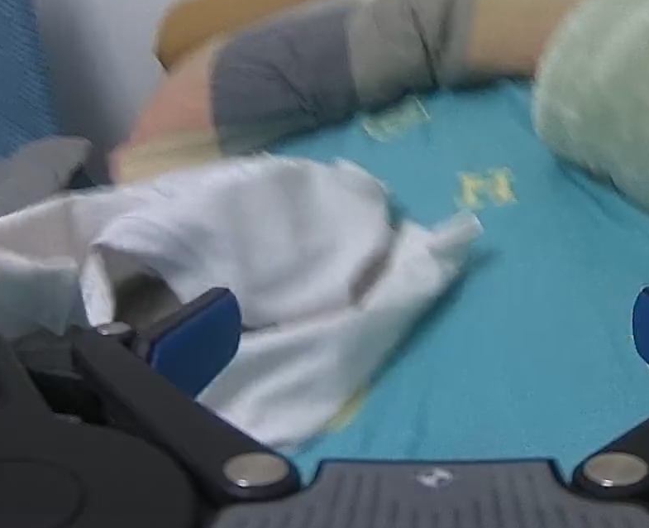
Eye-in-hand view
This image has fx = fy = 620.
**Quick one: depth of the spot at x=369, y=124?**
61.8 cm

**The spot at x=433, y=191 and the spot at x=20, y=100: distance?**
87.1 cm

**How much farther from the camera is the spot at x=517, y=71 than the spot at x=433, y=191?**
12.3 cm

